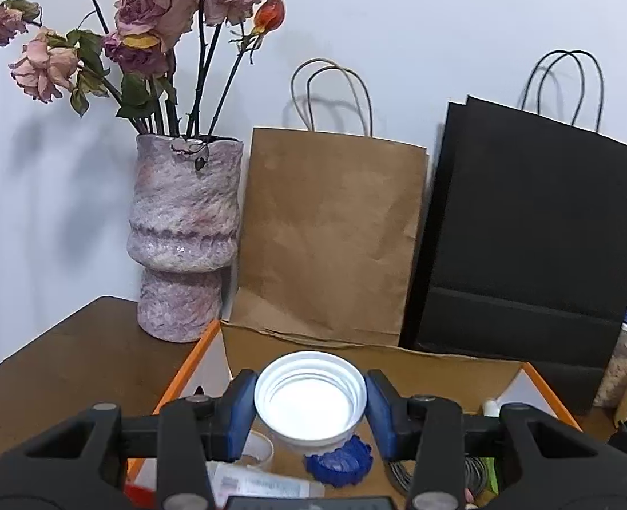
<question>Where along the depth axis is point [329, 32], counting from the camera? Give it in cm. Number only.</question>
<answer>48.5</answer>
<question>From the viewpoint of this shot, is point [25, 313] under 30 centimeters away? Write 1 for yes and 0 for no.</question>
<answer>0</answer>
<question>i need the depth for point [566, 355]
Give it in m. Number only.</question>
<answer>0.421</answer>
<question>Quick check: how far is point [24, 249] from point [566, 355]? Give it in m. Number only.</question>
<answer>0.831</answer>
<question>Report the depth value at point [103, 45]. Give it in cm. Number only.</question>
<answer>31.8</answer>
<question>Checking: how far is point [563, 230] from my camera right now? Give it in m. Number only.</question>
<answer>0.398</answer>
